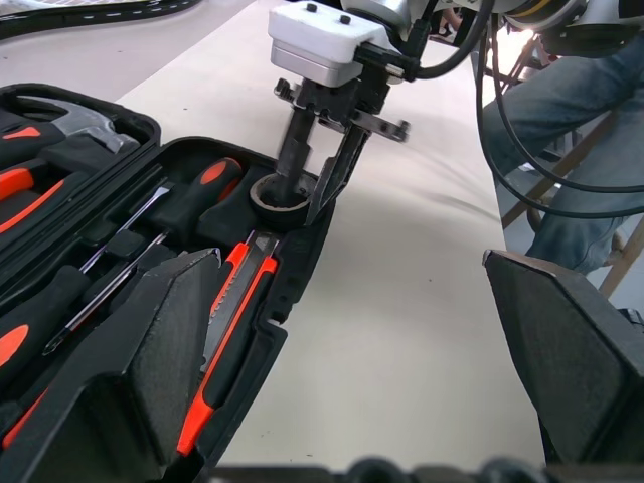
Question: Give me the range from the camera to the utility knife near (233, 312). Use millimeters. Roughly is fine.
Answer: 216 millimeters.

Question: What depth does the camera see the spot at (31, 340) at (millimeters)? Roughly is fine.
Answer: 173 millimeters, roughly.

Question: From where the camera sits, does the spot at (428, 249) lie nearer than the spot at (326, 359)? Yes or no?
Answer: no

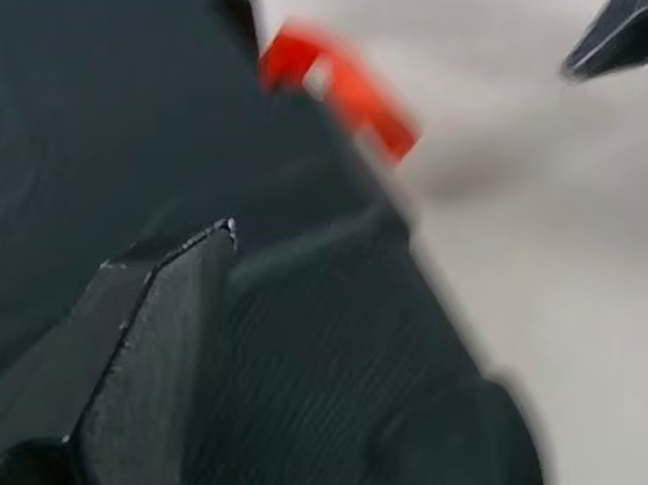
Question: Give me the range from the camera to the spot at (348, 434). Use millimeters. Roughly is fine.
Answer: 108 millimeters.

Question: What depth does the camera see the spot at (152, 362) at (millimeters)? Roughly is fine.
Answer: 76 millimeters, roughly.

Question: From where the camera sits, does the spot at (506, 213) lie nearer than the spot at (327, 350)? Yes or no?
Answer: no

